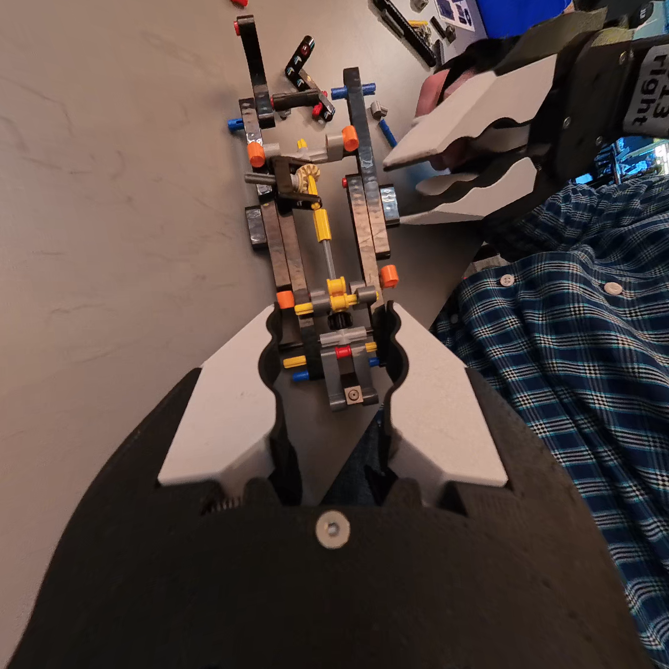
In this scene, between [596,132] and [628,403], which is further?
[596,132]

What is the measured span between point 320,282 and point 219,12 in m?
0.157

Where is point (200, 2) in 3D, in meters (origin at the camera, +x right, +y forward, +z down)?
(-0.071, 0.148, -0.176)

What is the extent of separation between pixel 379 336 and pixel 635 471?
153mm

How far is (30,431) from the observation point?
91 millimetres

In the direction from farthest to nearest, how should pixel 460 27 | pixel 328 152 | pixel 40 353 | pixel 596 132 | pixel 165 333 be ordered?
1. pixel 460 27
2. pixel 596 132
3. pixel 328 152
4. pixel 165 333
5. pixel 40 353

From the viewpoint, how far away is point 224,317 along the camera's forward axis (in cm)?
13.7

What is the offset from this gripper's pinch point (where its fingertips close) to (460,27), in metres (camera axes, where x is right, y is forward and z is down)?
(0.186, 0.262, -0.437)

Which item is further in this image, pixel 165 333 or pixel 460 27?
pixel 460 27

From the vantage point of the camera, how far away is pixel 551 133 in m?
0.171

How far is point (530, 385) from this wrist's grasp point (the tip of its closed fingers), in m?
0.147

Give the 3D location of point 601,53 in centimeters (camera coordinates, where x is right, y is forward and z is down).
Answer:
(14.5, 15.2, -15.2)

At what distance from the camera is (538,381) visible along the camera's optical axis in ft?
0.624

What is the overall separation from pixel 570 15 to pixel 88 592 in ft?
0.883

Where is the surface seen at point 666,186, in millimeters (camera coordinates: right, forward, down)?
(358, 303, -160)

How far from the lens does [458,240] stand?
324mm

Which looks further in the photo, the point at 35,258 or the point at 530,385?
the point at 530,385

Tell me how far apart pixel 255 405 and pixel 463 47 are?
597 mm

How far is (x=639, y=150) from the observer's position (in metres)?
3.599

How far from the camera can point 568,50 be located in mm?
147

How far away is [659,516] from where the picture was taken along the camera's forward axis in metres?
0.141

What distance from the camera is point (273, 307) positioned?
4.91 inches

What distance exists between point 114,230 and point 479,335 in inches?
9.30

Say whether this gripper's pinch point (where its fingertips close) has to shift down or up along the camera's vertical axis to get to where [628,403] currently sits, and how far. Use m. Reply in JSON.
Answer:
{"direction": "down", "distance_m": 0.054}

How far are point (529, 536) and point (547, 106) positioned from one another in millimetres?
226

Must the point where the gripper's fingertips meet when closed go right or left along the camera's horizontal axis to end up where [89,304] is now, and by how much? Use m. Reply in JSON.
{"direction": "left", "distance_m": 0.091}

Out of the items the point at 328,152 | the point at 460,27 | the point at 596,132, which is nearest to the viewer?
the point at 328,152
